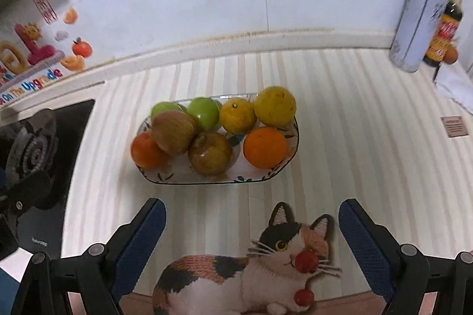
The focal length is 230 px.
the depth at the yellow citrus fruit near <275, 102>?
32.6 cm

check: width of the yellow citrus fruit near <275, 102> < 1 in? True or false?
False

